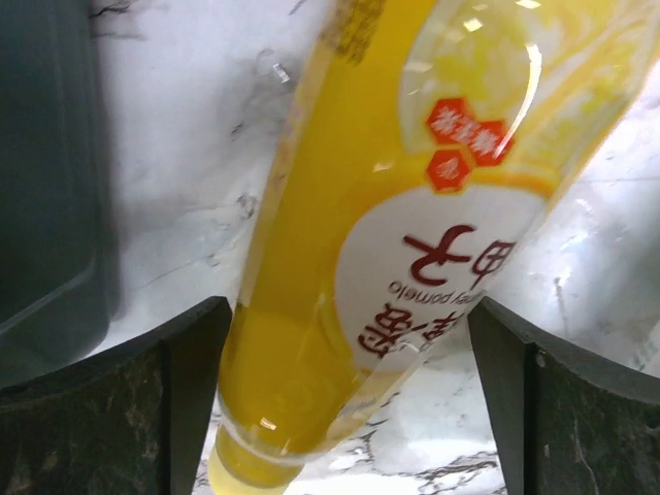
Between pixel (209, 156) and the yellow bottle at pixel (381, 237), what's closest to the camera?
The yellow bottle at pixel (381, 237), I think.
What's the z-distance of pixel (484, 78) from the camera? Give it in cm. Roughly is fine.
7 centimeters or so.
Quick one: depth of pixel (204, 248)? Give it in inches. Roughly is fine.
I'd estimate 6 inches.
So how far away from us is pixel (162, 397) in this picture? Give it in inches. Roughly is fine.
It's about 4 inches away.
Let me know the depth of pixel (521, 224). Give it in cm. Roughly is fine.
It's roughly 8 centimeters from the lens.
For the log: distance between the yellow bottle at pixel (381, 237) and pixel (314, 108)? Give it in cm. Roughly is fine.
Best guess: 3 centimeters.
